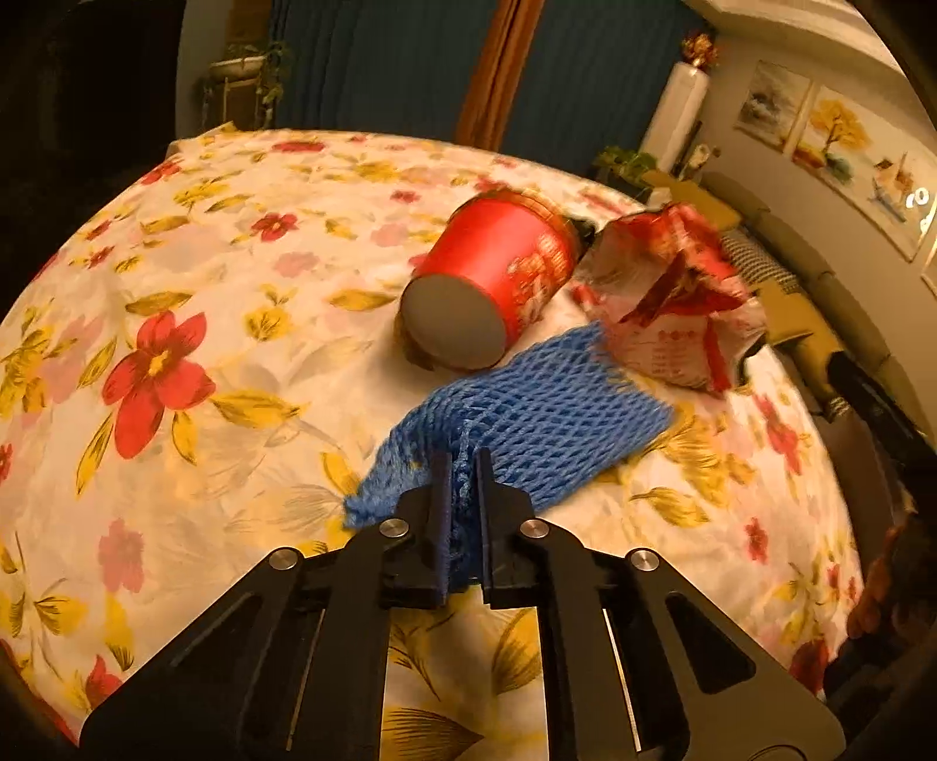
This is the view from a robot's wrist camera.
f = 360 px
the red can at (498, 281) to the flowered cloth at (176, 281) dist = 19 cm
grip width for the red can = 6 cm
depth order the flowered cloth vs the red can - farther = the flowered cloth
